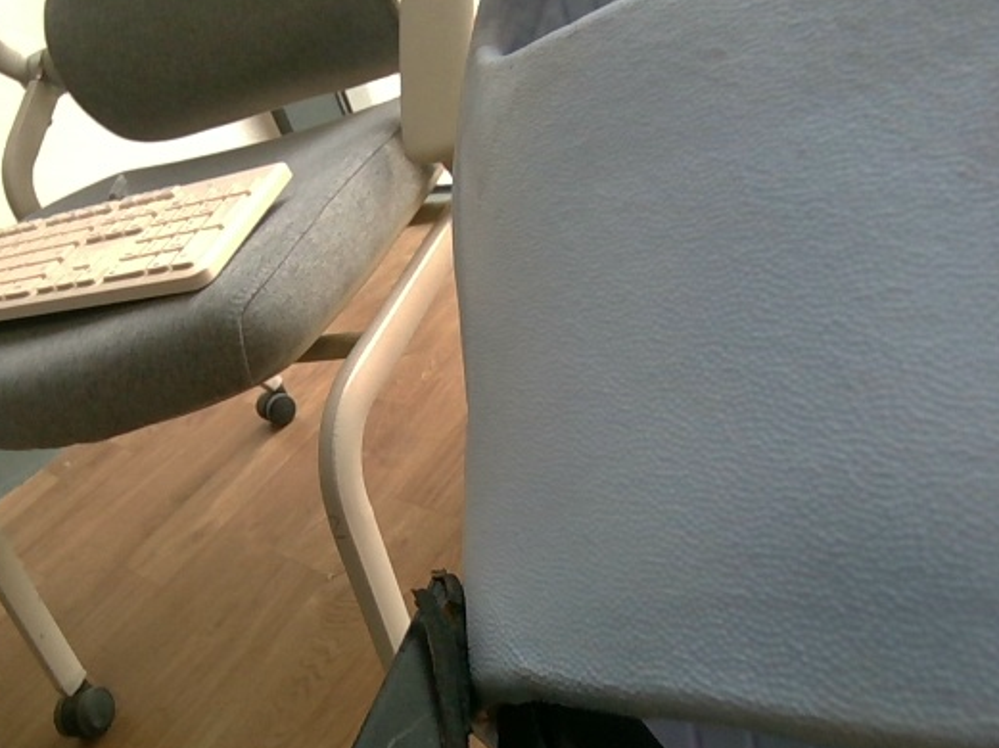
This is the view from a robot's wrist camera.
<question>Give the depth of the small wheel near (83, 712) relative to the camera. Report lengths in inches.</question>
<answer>32.8 in</answer>
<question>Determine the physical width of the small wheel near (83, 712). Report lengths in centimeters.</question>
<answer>6.3 cm</answer>
